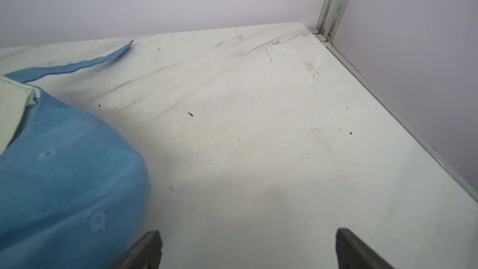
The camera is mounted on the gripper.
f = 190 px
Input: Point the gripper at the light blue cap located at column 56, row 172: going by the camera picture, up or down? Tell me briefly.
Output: Up from the camera's view.
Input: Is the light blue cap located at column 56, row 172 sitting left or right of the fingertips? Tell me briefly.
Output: Looks like left.
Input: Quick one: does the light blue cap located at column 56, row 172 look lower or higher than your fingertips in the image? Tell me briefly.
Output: The light blue cap located at column 56, row 172 is higher in the image.
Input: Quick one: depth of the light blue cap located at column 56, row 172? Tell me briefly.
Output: The camera is 4.3in from the light blue cap located at column 56, row 172.
